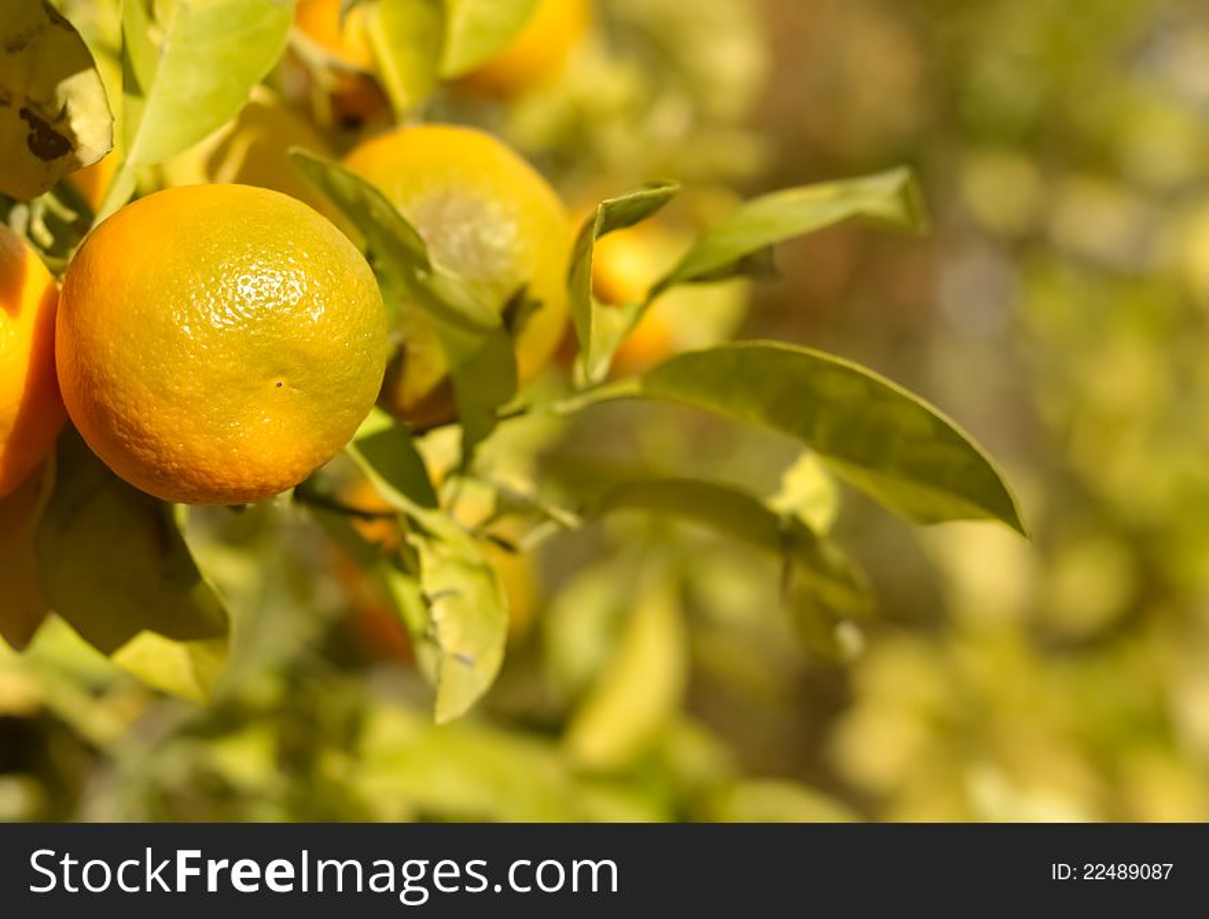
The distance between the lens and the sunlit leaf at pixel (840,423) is 0.48 m.
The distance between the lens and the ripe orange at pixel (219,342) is 0.42 m.
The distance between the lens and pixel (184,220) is 0.42 m.
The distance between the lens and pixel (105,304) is 0.41 m.
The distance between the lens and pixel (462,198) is 0.49 m.
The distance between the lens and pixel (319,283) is 0.42 m.
